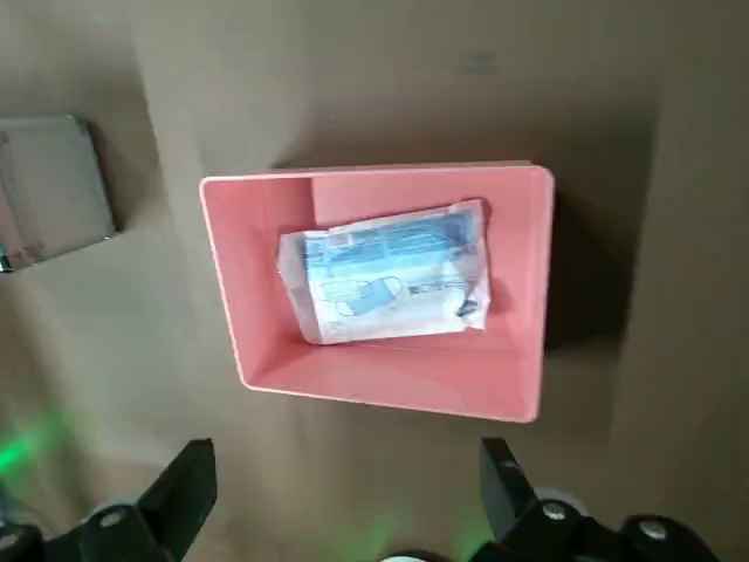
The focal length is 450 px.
- Along the direction of approach, how far does the wrapped new mask at <386, 287> lie ahead of the tips (centimetres)? Format: JSON
- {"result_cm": 35.3}
- Along the viewing direction, how far away is the pink box at <521, 299> (centimetres)? Format: JSON
- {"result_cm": 48.3}
- How do I reposition the tool tip sideways and up or down so it's aimed at the wrapped new mask at <386, 287> (centimetres)? Format: JSON Count right and up as positive.
- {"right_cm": 1.9, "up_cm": 0.9}
- Which way must you shift to be aligned with the pink box at <521, 299>: left or right? Format: JSON
- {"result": "right"}
